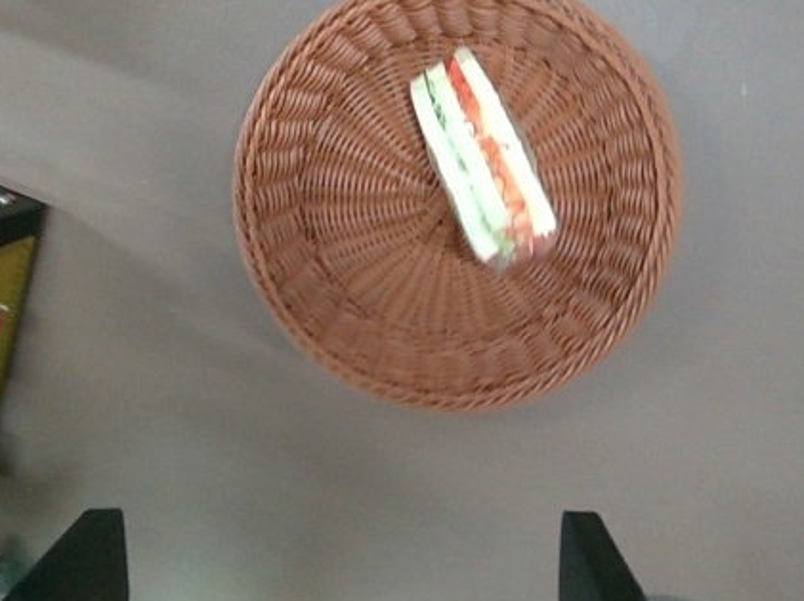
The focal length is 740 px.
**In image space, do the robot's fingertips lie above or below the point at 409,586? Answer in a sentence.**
In the shot, the robot's fingertips are above the point at 409,586.

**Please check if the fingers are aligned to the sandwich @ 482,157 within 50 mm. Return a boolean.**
False

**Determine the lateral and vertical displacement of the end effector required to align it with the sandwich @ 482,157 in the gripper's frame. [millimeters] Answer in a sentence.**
Move the gripper 60 mm to the right and 80 mm up.

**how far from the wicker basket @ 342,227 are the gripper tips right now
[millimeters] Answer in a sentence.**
Distance from the claw tips to the wicker basket @ 342,227 is estimated at 389 mm.

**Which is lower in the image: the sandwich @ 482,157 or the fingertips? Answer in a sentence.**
The fingertips are lower in the image.

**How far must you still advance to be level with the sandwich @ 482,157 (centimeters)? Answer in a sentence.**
Along where the gripper points, the separation between its tips and the sandwich @ 482,157 is 29.2 cm.

